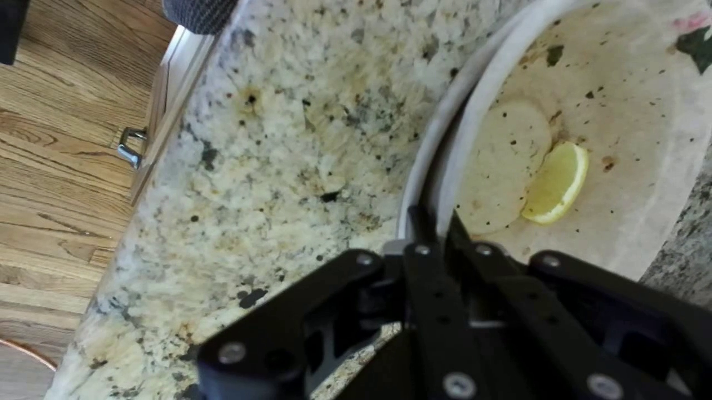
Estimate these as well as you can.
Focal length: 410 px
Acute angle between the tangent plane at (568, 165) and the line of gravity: 10°
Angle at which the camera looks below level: 55°
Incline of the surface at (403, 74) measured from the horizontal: 0°
